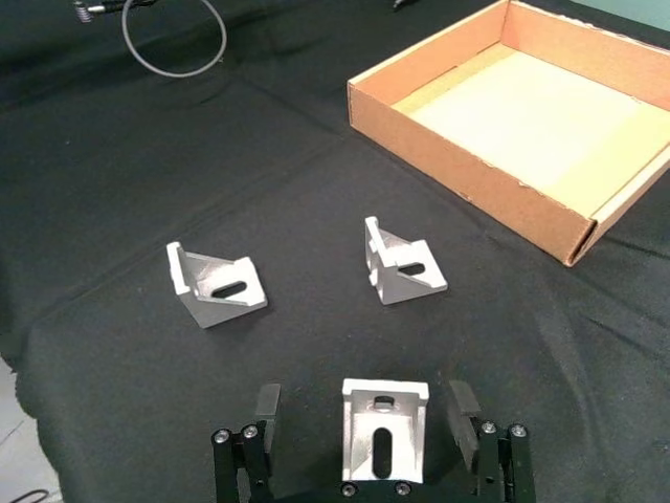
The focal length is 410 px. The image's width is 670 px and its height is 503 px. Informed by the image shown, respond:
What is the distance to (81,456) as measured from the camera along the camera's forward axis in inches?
7.95

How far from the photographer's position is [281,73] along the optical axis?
0.40 m

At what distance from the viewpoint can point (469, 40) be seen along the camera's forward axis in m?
0.38

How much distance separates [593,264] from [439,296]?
3.85 inches

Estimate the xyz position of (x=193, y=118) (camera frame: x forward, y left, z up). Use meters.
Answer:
(0.363, 0.124, 0.118)

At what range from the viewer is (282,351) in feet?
0.74

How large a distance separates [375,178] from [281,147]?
3.31 inches

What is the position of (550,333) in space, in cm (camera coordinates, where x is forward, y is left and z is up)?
(22.4, -11.8, -4.4)

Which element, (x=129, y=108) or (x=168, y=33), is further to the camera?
(x=168, y=33)

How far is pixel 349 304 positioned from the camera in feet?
0.79

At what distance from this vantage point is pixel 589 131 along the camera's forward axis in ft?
1.05

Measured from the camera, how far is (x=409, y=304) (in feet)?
0.79

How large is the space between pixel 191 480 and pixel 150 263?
13.7 cm

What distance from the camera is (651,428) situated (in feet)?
0.63

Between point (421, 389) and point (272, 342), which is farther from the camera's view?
point (272, 342)

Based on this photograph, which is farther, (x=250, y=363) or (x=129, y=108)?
(x=129, y=108)

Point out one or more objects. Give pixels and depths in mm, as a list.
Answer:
- box [472,188]: 273 mm
- angle iron [383,445]: 186 mm

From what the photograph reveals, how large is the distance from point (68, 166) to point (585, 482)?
0.40m
